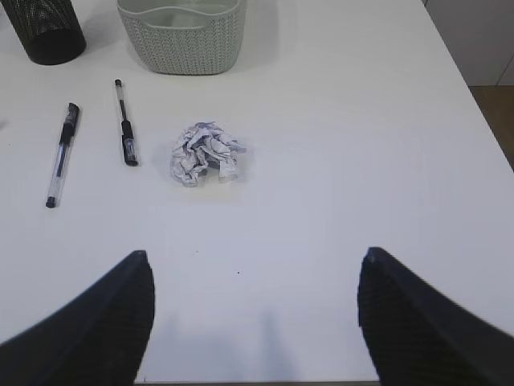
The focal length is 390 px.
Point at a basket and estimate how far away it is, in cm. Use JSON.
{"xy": [179, 36], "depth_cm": 46.6}
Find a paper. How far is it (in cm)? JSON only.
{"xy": [204, 146], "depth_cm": 39.6}
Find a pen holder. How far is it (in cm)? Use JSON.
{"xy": [45, 24], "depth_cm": 50.5}
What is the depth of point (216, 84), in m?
0.515
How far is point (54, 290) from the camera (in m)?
0.344
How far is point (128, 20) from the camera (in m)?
0.458
